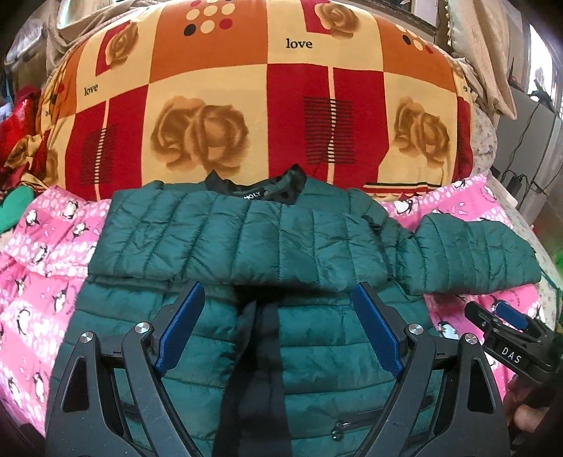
dark green quilted puffer jacket position in the image: (x=246, y=246)
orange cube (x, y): No orange cube visible
